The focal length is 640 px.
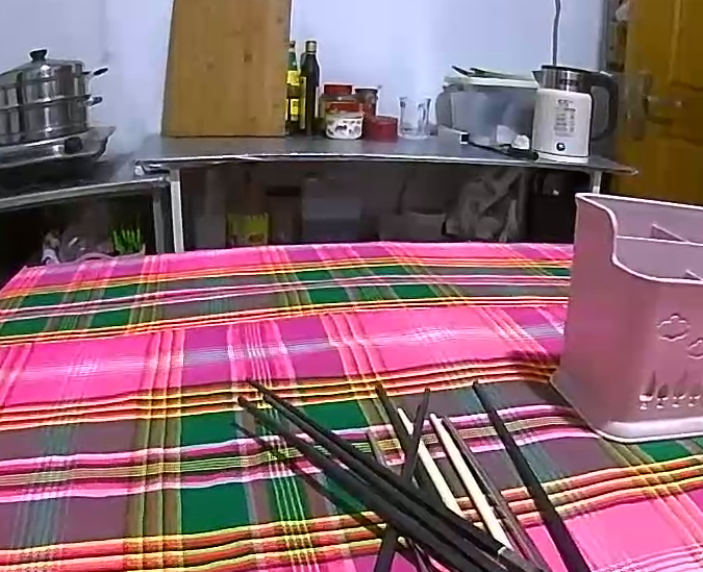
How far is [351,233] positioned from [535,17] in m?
0.903

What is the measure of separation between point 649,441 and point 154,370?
1.135 feet

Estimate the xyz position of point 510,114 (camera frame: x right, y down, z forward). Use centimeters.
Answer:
(41.9, -47.5, 165.1)

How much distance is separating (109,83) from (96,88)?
3.9cm

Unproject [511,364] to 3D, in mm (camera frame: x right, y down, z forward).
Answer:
(120, 56, 467)

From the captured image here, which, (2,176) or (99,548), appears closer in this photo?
(99,548)

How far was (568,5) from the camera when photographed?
181.8cm

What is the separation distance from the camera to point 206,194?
5.342ft

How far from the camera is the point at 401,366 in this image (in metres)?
0.459

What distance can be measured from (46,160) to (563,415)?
3.953 ft

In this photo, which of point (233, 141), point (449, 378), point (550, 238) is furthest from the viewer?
point (550, 238)

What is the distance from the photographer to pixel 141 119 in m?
1.688

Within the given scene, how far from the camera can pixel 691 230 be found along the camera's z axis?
0.439 m

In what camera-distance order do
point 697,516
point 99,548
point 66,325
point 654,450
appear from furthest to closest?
point 66,325
point 654,450
point 697,516
point 99,548

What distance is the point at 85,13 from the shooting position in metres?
1.557

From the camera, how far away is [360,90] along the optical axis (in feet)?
5.828

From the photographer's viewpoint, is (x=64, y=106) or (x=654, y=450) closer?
(x=654, y=450)

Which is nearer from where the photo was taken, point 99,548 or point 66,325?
point 99,548

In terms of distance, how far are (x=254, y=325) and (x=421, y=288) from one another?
0.173 m

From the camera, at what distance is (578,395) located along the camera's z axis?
1.363 ft

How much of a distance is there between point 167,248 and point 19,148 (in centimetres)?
41.5

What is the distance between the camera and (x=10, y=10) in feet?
4.897

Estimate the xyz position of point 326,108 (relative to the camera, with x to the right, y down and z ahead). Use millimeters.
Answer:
(-67, -490, 1715)
